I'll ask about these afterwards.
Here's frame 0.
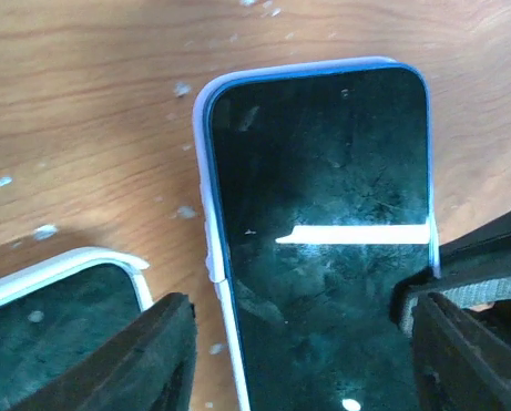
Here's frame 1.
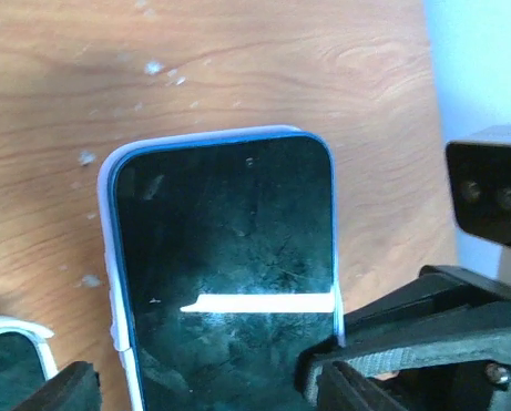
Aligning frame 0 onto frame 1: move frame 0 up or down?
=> down
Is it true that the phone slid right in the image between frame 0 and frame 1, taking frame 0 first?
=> no
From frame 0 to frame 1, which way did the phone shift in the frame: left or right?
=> left
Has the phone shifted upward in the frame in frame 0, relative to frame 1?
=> yes
